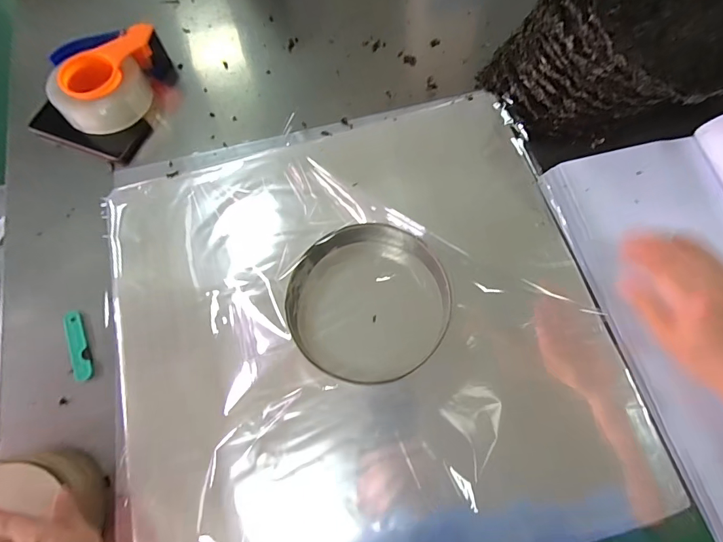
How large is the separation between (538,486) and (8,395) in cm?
62.1

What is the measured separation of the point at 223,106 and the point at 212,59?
9.9cm

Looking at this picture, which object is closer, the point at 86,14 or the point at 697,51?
the point at 697,51

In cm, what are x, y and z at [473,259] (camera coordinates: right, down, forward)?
(14.0, -1.4, 48.5)

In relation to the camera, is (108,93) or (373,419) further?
(108,93)

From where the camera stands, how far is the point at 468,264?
482mm

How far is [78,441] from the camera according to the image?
44.5cm

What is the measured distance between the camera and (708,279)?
1.065ft

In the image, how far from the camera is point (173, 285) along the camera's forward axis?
19.51 inches

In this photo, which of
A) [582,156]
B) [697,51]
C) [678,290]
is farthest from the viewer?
[582,156]

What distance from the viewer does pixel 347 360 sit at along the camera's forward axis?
44.6cm

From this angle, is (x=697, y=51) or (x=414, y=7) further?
(x=414, y=7)

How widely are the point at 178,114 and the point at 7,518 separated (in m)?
0.542

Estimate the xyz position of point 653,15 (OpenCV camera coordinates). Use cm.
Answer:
(30.2, -26.5, 40.2)

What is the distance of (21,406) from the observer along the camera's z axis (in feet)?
1.511

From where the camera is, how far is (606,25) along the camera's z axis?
386 millimetres

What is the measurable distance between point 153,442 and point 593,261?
559 millimetres

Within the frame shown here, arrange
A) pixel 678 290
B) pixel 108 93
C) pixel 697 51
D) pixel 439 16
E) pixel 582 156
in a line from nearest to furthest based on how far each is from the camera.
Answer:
1. pixel 678 290
2. pixel 697 51
3. pixel 582 156
4. pixel 108 93
5. pixel 439 16

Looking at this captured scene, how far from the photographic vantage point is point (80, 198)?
21.96 inches

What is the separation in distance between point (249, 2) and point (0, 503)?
76.4cm

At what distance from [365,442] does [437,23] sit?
642 mm

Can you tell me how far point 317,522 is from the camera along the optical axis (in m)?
0.410

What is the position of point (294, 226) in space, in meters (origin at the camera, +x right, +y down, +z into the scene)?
(-0.088, -0.059, 0.508)
